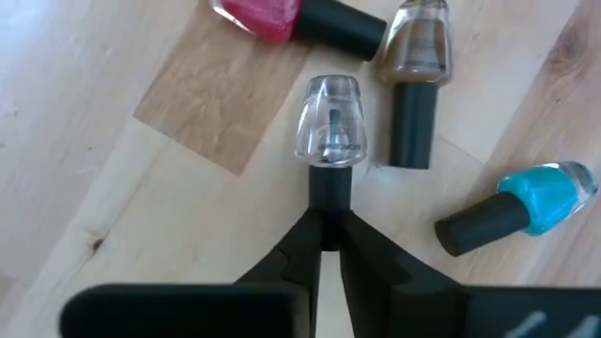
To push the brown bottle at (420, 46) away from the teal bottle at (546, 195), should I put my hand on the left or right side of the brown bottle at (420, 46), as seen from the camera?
Right.
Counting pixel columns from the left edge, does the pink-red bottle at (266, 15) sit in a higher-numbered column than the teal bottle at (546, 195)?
No.
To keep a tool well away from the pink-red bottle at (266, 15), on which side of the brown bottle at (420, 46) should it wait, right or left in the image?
Right.
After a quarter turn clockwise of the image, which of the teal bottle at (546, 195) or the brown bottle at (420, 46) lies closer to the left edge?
The teal bottle.
